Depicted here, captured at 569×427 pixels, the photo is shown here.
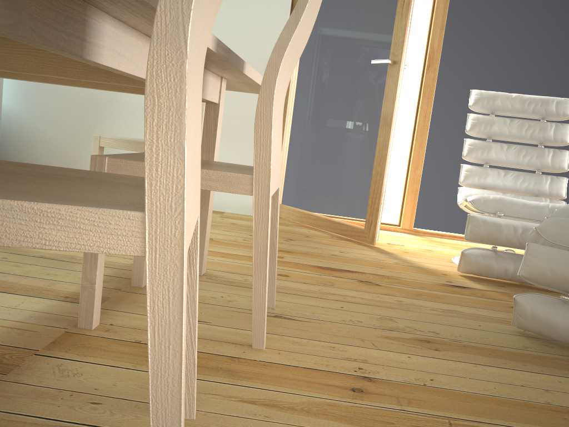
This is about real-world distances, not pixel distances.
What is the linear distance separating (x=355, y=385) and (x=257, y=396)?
0.24 metres

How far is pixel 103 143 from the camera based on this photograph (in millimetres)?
2365

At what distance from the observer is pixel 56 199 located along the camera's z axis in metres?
0.55

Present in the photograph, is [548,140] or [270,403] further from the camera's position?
[548,140]

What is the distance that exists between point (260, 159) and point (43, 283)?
0.84 meters

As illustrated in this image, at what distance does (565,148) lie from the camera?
10.7 feet

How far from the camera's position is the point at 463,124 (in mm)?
3283

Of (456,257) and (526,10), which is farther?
(526,10)

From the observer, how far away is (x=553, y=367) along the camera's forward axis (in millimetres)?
1377

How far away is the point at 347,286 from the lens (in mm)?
1913

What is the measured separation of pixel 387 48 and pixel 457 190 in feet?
3.86

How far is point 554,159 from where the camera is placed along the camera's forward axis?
2734mm

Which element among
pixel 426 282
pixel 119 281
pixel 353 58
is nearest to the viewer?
pixel 119 281

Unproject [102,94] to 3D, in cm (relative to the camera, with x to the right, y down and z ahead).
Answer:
(-121, -69, 328)

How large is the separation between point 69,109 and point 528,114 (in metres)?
2.90

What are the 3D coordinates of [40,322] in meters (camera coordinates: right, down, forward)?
(-0.62, 0.31, 1.25)

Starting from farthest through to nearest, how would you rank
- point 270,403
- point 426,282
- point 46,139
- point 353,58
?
point 46,139, point 353,58, point 426,282, point 270,403

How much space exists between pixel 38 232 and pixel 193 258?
0.37m

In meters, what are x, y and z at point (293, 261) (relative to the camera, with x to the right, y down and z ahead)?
(0.04, 0.28, 2.21)

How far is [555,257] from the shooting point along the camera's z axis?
1.53 m

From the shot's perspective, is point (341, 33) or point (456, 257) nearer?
point (456, 257)

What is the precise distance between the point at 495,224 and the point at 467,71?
1431mm

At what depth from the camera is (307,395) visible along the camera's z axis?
1055 mm
